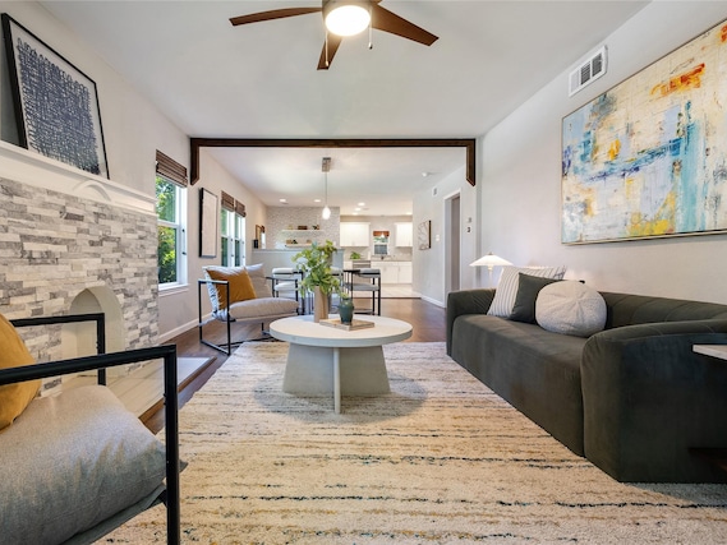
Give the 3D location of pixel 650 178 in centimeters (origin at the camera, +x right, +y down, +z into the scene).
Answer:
(176, -58, 216)

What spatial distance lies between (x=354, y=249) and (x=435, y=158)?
281 inches

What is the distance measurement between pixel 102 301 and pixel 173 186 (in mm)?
2301

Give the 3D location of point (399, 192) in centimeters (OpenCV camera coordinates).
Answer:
(85, -187, 846)

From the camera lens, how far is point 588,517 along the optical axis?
1.23 m

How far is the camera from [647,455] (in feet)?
4.58

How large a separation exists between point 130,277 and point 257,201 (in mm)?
6979

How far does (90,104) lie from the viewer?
9.27 feet

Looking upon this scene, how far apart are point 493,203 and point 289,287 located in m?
3.05

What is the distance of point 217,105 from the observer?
152 inches

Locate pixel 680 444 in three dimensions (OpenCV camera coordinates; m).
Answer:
(1.26, 0.68, 1.39)

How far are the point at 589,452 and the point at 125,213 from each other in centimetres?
334

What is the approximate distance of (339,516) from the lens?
1.27 m

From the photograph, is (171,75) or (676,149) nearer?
(676,149)

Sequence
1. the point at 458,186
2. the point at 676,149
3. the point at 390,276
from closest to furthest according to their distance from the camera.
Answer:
the point at 676,149, the point at 458,186, the point at 390,276

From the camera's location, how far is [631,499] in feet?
4.31

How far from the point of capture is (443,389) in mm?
2491

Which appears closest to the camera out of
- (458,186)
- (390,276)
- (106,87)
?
(106,87)

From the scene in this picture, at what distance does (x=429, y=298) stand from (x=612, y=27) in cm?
571

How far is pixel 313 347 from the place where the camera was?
7.97ft

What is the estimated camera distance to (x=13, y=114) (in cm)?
223

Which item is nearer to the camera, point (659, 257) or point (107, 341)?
point (659, 257)

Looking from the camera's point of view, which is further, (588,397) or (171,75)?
(171,75)
